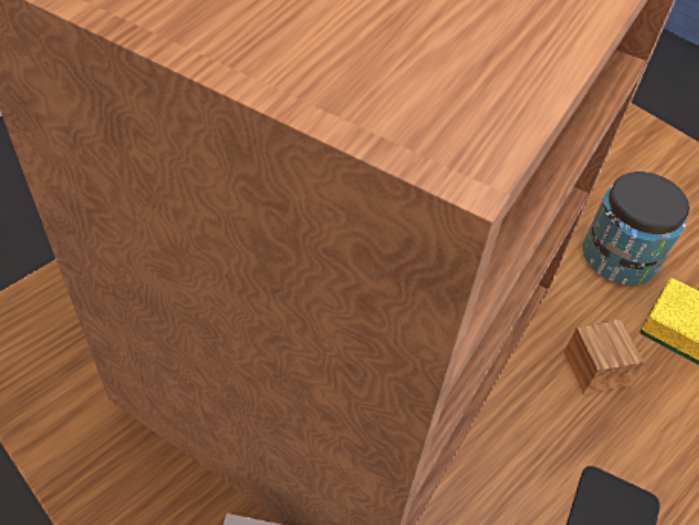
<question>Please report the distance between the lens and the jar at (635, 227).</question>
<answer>Around 0.820m.</answer>
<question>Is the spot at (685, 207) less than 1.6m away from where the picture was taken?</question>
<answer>yes</answer>
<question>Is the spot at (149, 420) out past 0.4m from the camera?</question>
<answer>yes</answer>
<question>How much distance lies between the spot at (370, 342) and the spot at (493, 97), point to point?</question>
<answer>roughly 0.142m</answer>
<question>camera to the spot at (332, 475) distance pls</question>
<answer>0.562m or so.</answer>
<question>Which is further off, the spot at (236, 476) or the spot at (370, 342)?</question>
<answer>The spot at (236, 476), I'd say.</answer>
